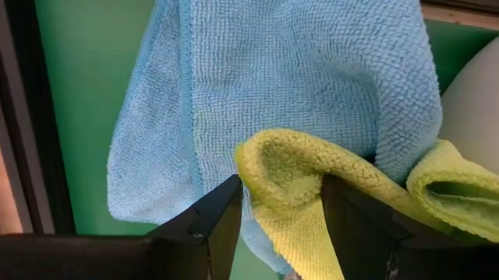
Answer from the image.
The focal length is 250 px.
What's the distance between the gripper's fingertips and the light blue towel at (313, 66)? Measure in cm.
approximately 5.5 centimeters
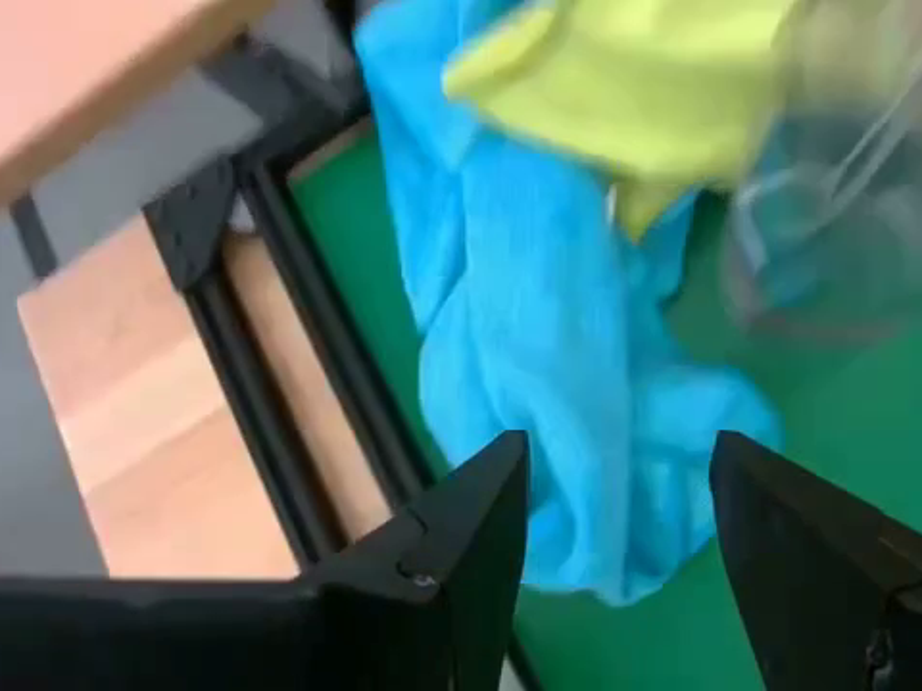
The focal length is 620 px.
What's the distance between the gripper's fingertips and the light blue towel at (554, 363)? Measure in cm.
approximately 14.1 centimeters
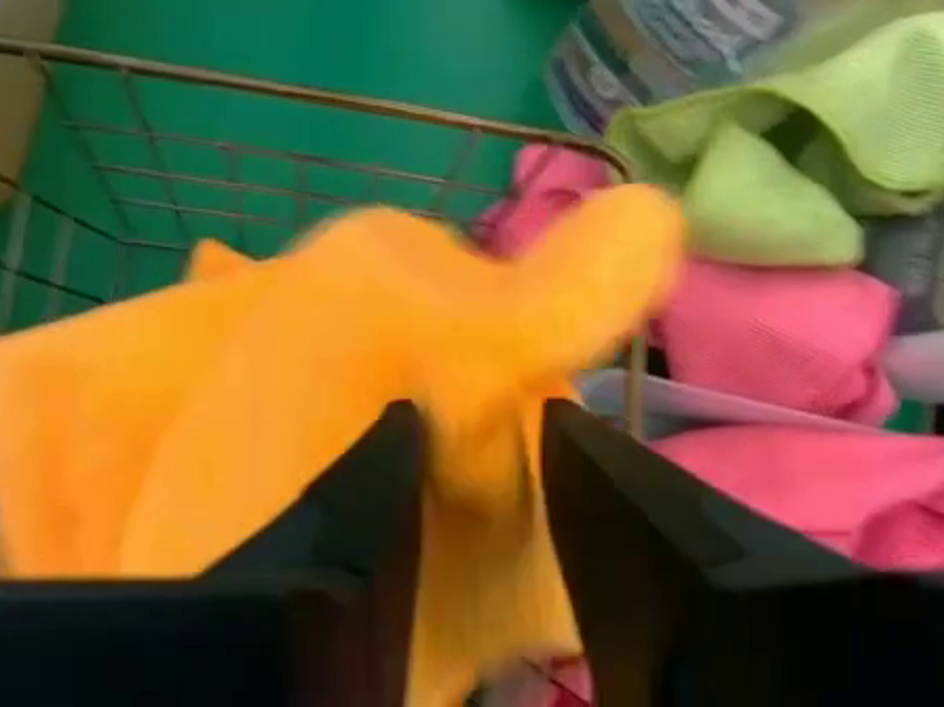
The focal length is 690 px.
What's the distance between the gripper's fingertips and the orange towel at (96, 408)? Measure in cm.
approximately 14.8 centimeters
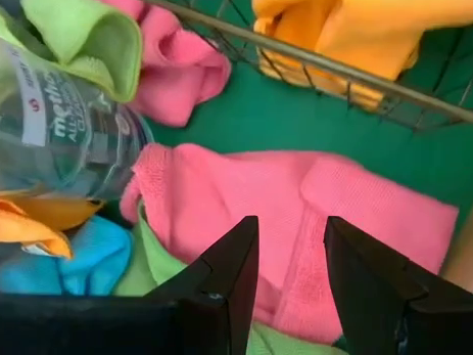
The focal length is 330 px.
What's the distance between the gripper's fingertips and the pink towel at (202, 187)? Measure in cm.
approximately 14.7 centimeters
